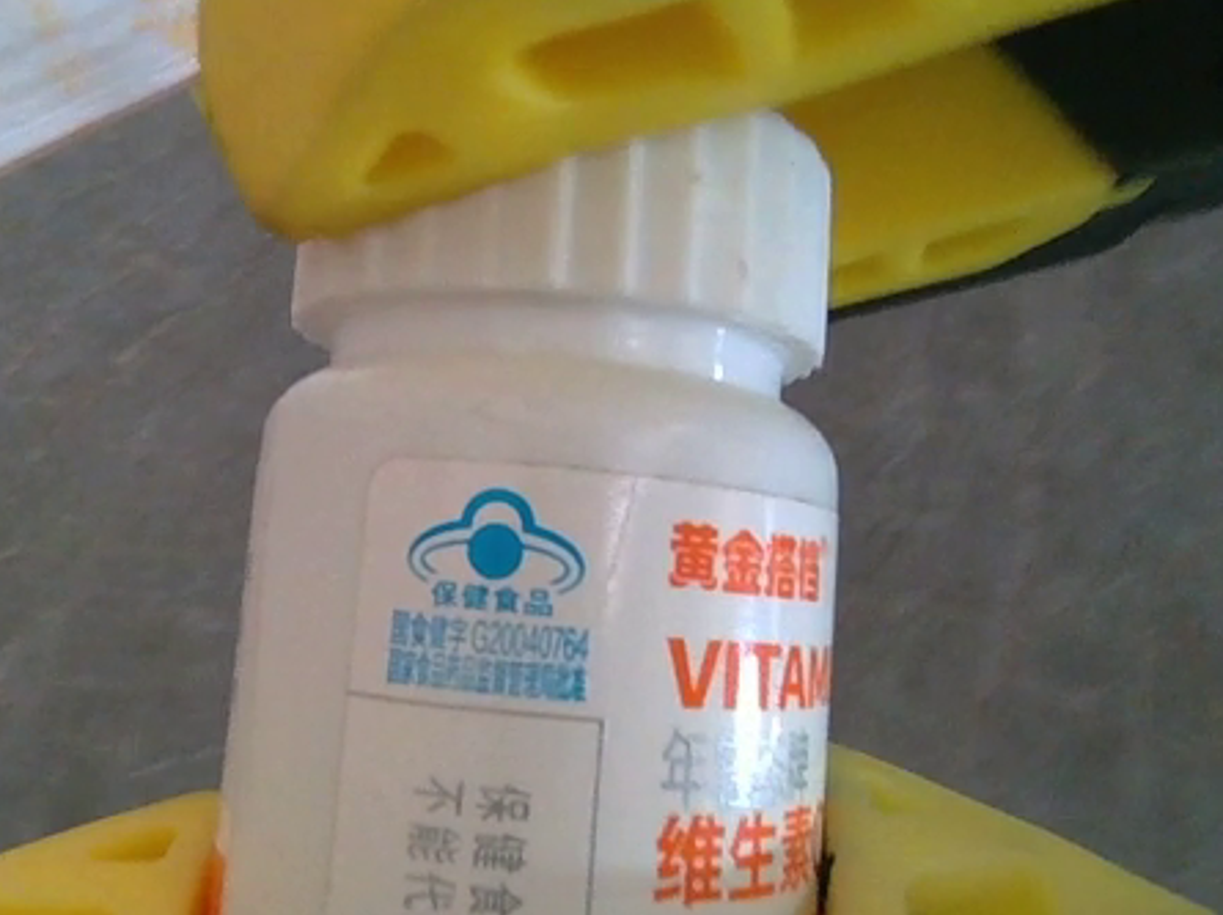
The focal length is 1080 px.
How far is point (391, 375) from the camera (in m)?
0.07
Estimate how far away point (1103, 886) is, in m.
0.07
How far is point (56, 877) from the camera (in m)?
0.07
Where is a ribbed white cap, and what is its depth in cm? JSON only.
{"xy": [707, 221], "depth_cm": 7.0}
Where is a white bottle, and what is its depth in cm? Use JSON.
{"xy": [523, 784], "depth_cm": 6.3}
